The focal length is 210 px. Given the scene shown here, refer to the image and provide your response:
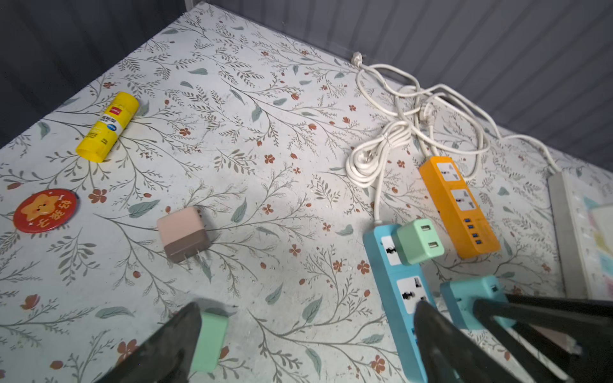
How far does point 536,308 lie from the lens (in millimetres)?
161

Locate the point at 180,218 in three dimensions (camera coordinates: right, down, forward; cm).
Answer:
(-13.8, 2.8, 23.6)

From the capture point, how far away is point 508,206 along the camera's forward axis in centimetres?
40.3

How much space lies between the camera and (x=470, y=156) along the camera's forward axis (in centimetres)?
44.8

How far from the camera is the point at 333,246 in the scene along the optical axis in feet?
0.943

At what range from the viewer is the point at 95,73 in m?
0.361

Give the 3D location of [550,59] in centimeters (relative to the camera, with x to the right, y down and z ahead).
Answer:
(50.4, -25.5, 44.5)

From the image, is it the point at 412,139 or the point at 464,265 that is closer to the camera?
the point at 464,265

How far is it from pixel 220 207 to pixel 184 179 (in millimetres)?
61

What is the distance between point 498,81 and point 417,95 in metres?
0.196

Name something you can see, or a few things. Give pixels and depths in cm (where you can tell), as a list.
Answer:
- round red badge [45, 210]
- yellow glue stick [108, 127]: 26.9 cm

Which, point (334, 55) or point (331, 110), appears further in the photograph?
point (334, 55)

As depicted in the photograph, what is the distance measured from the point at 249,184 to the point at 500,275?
1.308ft

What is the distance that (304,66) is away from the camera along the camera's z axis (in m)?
0.463

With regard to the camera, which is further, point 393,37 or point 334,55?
point 334,55

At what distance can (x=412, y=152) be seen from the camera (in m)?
0.414

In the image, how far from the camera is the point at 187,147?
0.307m

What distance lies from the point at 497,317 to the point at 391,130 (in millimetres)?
306
